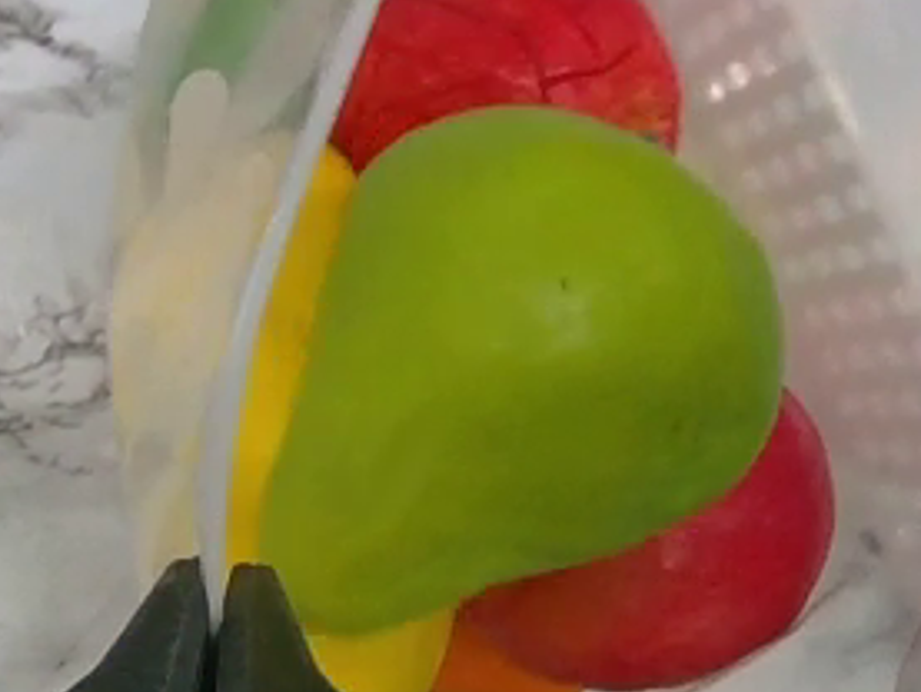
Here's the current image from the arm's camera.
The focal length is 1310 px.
Q1. Interpolating halfway from the yellow fruit at (380, 673) toward the light green fruit at (543, 377), is the new point to the right or left of where you started?
A1. right

Q2. Is pulling the red strawberry at (520, 51) to the right in the photo a way to move it away from the yellow fruit at (380, 673)?
A2. yes

Q3. Reading the photo as a north-up map, which of the red strawberry at (520, 51) or the light green fruit at (543, 377) would you reach first when walking in from its southern edge?
A3. the light green fruit

